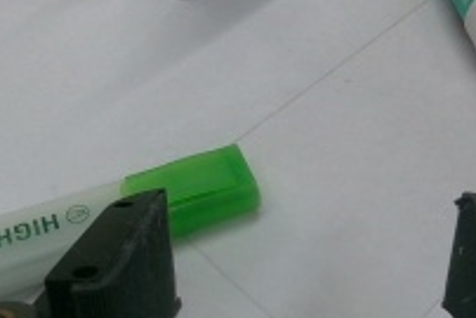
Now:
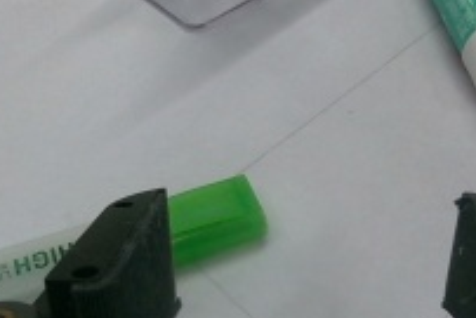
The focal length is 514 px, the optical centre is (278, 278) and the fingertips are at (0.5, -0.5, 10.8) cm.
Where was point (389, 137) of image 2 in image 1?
[389, 107]
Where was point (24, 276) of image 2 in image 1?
[6, 249]
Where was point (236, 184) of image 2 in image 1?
[229, 155]
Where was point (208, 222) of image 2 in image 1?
[198, 193]
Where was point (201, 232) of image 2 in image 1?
[189, 204]
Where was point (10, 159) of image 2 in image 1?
out of view
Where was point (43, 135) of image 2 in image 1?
[27, 105]
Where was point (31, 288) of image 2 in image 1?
[13, 264]
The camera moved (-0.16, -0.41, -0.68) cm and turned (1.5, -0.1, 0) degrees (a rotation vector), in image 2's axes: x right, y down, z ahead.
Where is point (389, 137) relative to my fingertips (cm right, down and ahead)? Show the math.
Same point in image 1: (389, 107)
Lens distortion: small
Without the rotation = (389, 107) rotated by (-1.5, 0.1, 0) degrees = (389, 122)
Parallax in y = 122 - 137 = -15 px
Pixels from centre = 122 - 278 = -156 px
Depth = (focal length · move down - pixels from centre · move ahead) / parallax = (514 · (-0.41) - (-156) · (-0.68)) / (-15) = (-210.74 - 106.08) / (-15) = -316.82 / (-15) = 21.1 cm
Right of the camera = (x - centre x) · depth / focal length = (389 - 278) · 21.1 / 514 = 4.6 cm
Down from the camera = (y - centre y) · depth / focal length = (137 - 278) · 21.1 / 514 = -5.8 cm
Offset = (right, down, depth) - fingertips = (4.6, -5.8, 21.1) - (0.5, -0.5, 10.8) = (4.1, -5.3, 10.3) cm
Between the fingers? no
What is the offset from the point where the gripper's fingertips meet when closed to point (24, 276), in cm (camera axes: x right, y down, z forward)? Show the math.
Same point in image 1: (6, 249)
Lens distortion: small
Without the rotation = (6, 249) rotated by (-1.5, 0.1, 0) degrees = (7, 263)
Parallax in x = 7 - 24 = -17 px
Pixels from centre = 7 - 278 = -271 px
Depth = (focal length · move right - pixels from centre · move ahead) / parallax = (514 · (-0.16) - (-271) · (-0.68)) / (-17) = (-82.24 - 184.28) / (-17) = -266.52 / (-17) = 15.7 cm
Right of the camera = (x - centre x) · depth / focal length = (24 - 278) · 15.7 / 514 = -7.8 cm
Down from the camera = (y - centre y) · depth / focal length = (276 - 278) · 15.7 / 514 = -0.1 cm
Offset = (right, down, depth) - fingertips = (-7.8, -0.1, 15.7) - (0.5, -0.5, 10.8) = (-8.3, 0.4, 4.9) cm
Between the fingers? no
